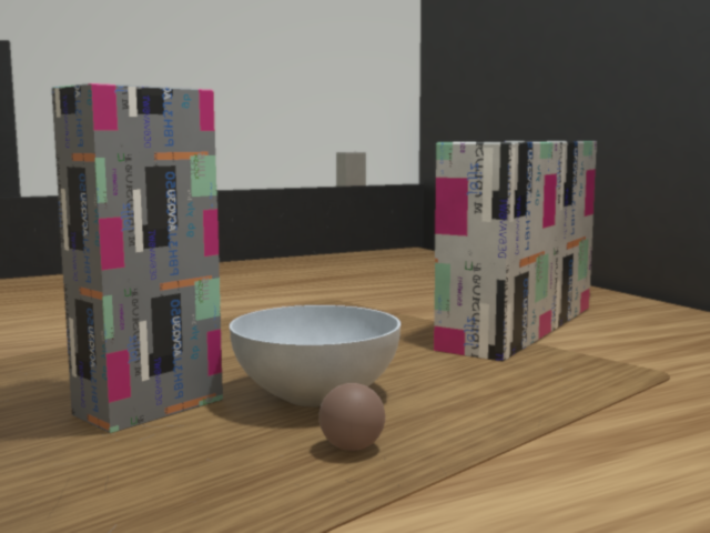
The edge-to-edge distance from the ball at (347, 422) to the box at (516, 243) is 20.4 cm.
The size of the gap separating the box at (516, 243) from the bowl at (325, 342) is 9.6 cm.
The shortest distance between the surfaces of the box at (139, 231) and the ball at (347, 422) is 10.9 cm.
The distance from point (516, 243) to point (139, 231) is 31.7 cm.
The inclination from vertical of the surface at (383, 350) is 9 degrees.
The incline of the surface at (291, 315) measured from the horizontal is 85 degrees.
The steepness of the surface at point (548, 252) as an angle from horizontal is 90 degrees.
